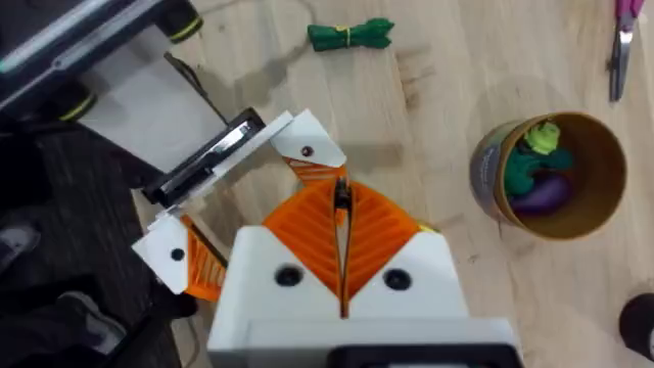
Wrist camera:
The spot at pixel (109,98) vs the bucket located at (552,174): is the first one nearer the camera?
yes

